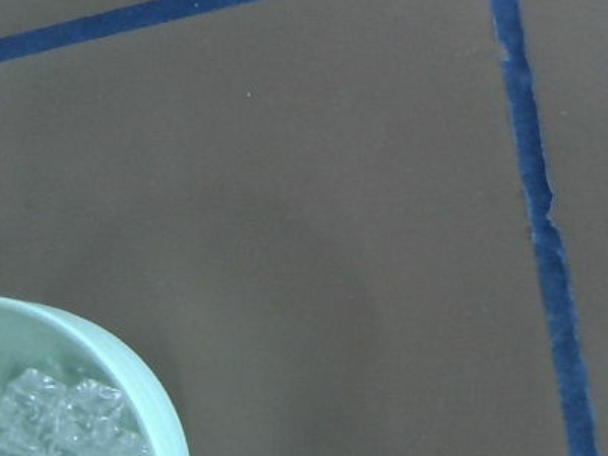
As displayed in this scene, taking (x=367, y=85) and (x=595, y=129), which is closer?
(x=595, y=129)

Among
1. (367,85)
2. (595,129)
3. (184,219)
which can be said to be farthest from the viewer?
(184,219)

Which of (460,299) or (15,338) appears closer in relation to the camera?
(460,299)

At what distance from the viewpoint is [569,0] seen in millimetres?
233

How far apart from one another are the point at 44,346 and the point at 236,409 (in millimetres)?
76

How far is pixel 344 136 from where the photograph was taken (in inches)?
10.08

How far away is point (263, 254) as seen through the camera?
265 mm

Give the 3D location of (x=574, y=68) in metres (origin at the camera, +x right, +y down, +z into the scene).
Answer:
(0.093, -0.055, 0.233)

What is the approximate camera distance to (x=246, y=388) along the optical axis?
0.267 m

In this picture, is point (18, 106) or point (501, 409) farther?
point (18, 106)

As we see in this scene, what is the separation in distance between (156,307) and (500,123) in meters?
0.148

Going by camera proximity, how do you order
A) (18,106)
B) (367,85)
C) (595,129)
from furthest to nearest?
1. (18,106)
2. (367,85)
3. (595,129)

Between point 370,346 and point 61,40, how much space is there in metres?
0.177

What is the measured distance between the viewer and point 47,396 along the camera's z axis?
0.901 ft

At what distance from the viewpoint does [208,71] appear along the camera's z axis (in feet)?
0.890

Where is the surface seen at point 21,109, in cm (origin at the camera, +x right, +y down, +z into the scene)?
(-11.7, -5.0, 29.5)

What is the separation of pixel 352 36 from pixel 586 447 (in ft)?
0.541

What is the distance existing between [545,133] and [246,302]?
125mm

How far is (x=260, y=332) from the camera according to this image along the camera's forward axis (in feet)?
0.871

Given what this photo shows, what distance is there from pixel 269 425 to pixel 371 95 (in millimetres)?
128

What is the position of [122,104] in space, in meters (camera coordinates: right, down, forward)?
(-0.072, -0.049, 0.282)

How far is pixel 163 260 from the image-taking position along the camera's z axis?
27.7 centimetres

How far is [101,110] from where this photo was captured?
28.5cm
